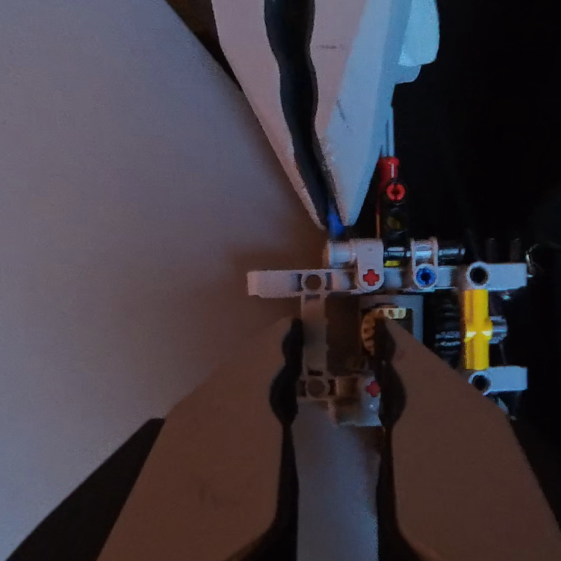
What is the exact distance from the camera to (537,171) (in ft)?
0.799

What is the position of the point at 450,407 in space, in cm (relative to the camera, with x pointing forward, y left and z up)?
(9.1, -3.5, -2.6)

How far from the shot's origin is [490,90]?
0.288m

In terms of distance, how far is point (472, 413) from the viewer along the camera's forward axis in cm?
8.8

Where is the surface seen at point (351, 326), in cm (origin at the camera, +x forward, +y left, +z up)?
(14.8, -2.3, -1.6)

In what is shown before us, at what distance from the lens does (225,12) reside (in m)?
0.160

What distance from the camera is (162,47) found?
183 mm

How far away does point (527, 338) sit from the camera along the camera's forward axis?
252mm

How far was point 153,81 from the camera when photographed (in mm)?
180

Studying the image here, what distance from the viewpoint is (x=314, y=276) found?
149 mm

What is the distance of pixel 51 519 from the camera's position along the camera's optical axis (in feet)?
0.242
